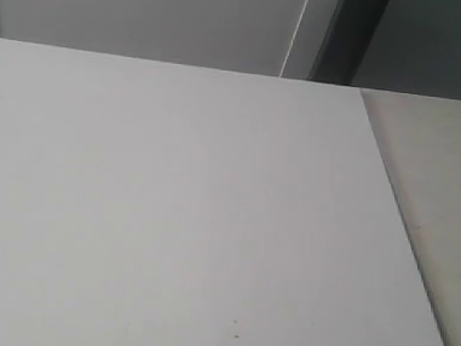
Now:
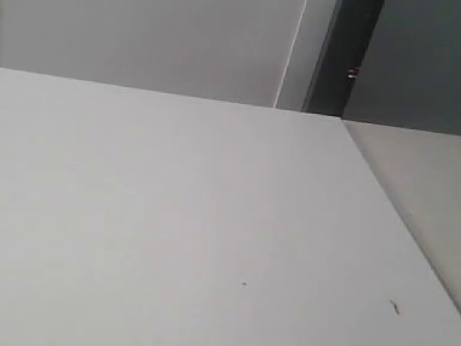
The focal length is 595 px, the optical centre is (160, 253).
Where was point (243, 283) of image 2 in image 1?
[235, 334]
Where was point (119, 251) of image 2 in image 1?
[112, 299]
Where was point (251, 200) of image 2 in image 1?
[250, 219]
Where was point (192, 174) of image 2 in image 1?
[191, 186]
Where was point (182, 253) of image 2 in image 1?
[175, 298]
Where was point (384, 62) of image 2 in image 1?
[412, 7]
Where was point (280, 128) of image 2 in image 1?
[289, 109]
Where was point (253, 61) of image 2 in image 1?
[266, 9]
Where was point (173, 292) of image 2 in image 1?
out of view
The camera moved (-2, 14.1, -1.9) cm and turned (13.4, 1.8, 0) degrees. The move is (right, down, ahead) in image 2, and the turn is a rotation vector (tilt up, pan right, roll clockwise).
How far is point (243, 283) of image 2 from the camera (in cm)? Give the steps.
Same point in image 1: (235, 334)
Lens distortion: small
Without the rotation = (235, 334) rotated by (-13.4, -1.8, 0) degrees = (220, 483)
Shift in y = 483 − 283 = 200 px
Pixels from centre = 483 − 253 = 230 px
Depth = (focal length × move down − pixels from centre × move ahead) ÷ shift = (595 × 14.1 − 230 × (-1.9)) ÷ 200 = (8389.5 − (-437)) ÷ 200 = 8826.5 ÷ 200 = 44.1 cm
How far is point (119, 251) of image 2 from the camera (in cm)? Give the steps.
Same point in image 1: (112, 299)
Lens distortion: small
Without the rotation = (112, 299) rotated by (-13.4, -1.8, 0) degrees = (90, 445)
Shift in y = 445 − 251 = 194 px
Pixels from centre = 445 − 253 = 192 px
Depth = (focal length × move down − pixels from centre × move ahead) ÷ shift = (595 × 14.1 − 192 × (-1.9)) ÷ 194 = (8389.5 − (-364.8)) ÷ 194 = 8754.3 ÷ 194 = 45.1 cm
